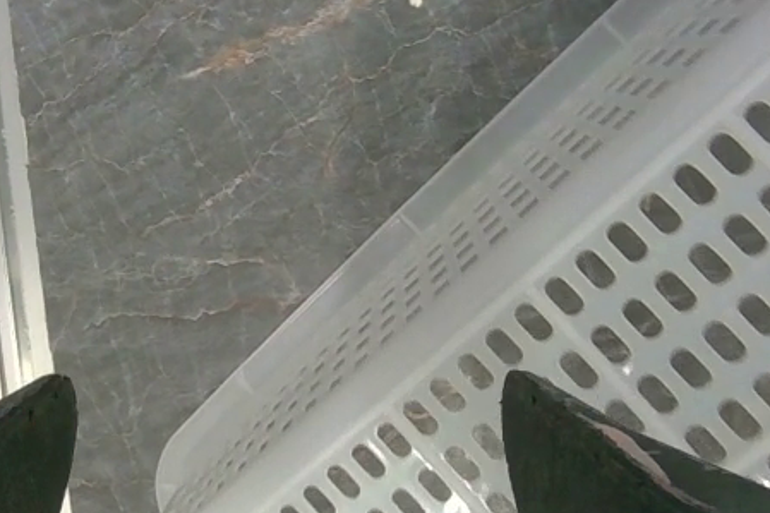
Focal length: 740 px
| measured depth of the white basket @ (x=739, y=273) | 0.166 m. |
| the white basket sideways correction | Right 0.103 m. |
